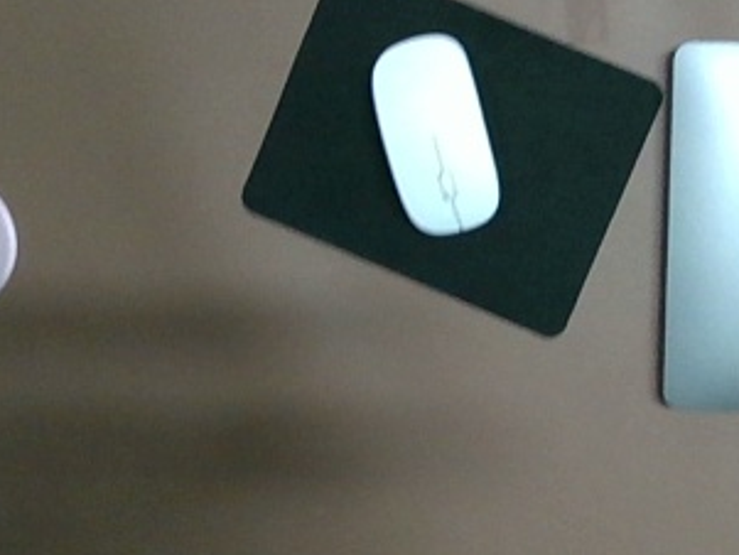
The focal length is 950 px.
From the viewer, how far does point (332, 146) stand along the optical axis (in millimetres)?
566

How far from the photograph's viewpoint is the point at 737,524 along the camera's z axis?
1.780ft

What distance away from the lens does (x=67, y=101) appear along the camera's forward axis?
59.8cm

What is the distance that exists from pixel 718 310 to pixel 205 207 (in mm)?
307

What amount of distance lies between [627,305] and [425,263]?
0.12m

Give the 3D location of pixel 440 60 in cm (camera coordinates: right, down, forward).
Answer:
(4.0, -12.1, 52.7)

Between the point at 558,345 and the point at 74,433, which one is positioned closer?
the point at 558,345

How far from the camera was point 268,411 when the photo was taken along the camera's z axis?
1.955 feet

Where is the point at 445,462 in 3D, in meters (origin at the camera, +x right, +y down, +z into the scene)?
(0.047, 0.110, 0.576)

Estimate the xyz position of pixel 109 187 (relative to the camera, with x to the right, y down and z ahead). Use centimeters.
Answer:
(-15.2, -5.4, 59.9)

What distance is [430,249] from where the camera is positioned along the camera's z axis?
56.1 centimetres

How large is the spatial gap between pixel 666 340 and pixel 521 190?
0.395 ft

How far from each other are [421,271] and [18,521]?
29.8cm

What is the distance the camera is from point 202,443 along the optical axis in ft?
1.99

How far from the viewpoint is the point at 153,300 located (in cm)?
60.3

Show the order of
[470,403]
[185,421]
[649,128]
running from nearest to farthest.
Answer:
[649,128]
[470,403]
[185,421]

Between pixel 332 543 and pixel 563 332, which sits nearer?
pixel 563 332

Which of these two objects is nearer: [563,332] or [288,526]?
[563,332]

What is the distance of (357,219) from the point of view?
568 millimetres

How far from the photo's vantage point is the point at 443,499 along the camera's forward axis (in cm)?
58.0

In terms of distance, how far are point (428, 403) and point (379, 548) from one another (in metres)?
0.10

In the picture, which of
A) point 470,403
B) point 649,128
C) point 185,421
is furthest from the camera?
point 185,421

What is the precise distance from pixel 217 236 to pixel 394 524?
20.2cm
